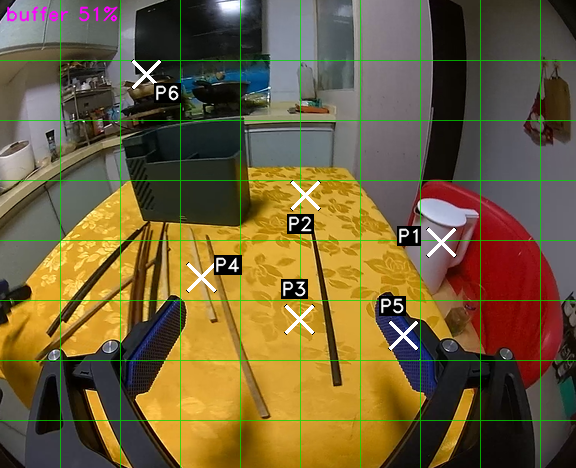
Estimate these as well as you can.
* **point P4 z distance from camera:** 26.8cm.
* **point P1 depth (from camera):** 44.8cm.
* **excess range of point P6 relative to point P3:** 90.0cm.
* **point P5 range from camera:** 8.1cm.
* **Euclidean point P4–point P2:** 27.1cm.
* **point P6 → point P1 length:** 186.2cm.
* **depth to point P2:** 46.1cm.
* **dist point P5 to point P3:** 15.4cm.
